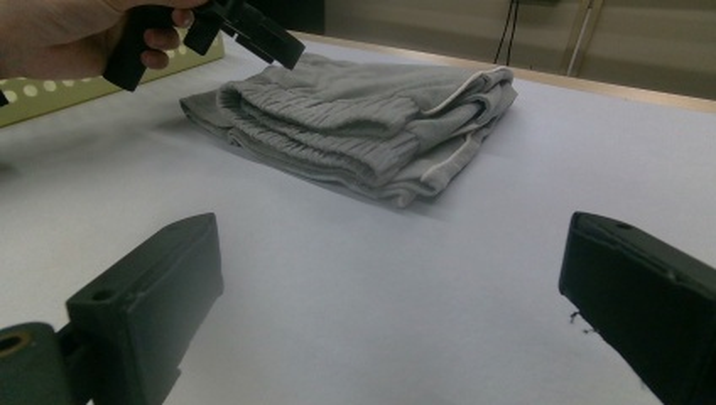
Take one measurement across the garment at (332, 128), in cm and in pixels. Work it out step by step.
True span ≈ 23.5 cm
Opposite edges: (192, 119), (485, 139)
Span in the image = √((485 − 192)² + (139 − 119)²) = 294 px
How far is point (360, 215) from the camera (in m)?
0.21
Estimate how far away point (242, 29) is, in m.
0.27
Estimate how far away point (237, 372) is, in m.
0.14
